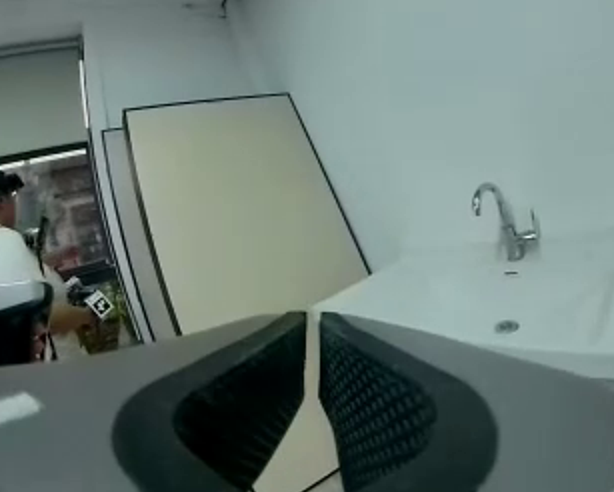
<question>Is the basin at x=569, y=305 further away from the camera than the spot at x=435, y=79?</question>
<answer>No.</answer>
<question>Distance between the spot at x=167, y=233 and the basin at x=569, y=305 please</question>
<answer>130.9 centimeters.</answer>
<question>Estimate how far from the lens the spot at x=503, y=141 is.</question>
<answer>82.3 centimeters.</answer>
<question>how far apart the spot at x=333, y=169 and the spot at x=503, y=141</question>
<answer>88.4 centimeters.</answer>
